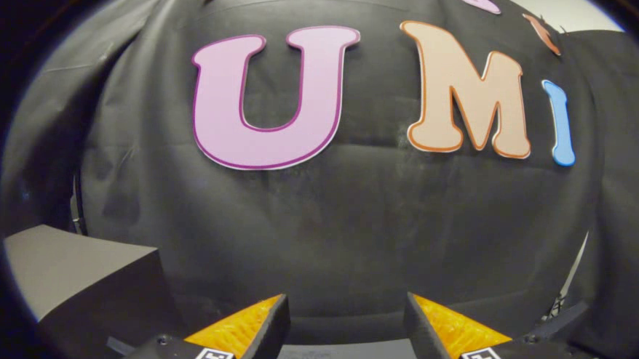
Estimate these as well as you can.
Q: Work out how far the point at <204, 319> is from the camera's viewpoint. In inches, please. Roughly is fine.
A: 16
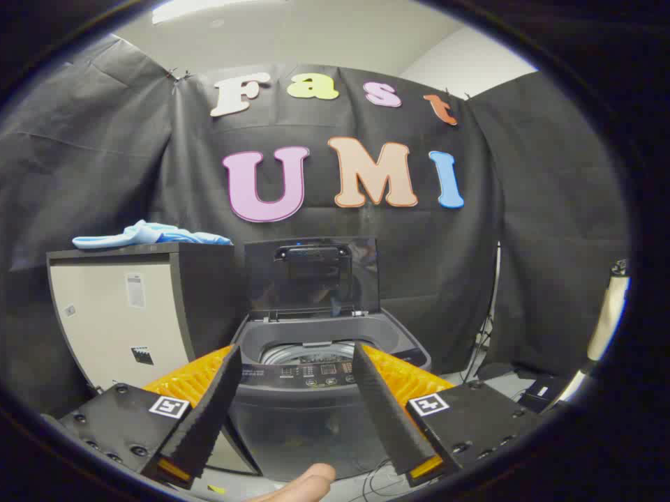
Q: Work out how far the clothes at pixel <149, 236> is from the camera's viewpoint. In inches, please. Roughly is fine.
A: 11
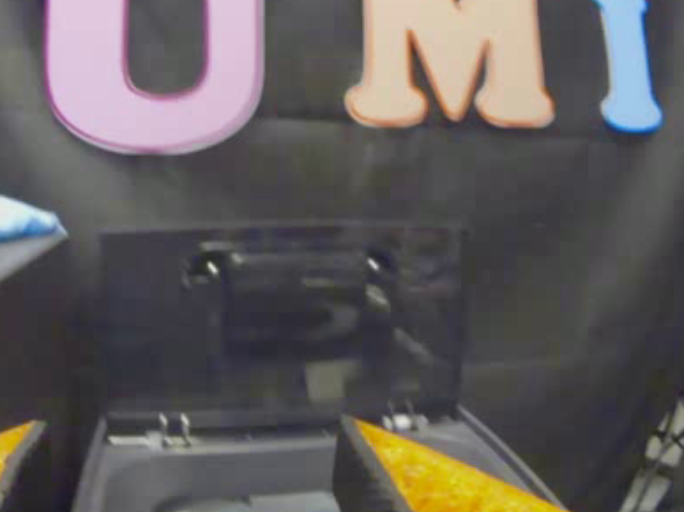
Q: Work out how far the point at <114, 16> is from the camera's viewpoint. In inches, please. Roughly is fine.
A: 24
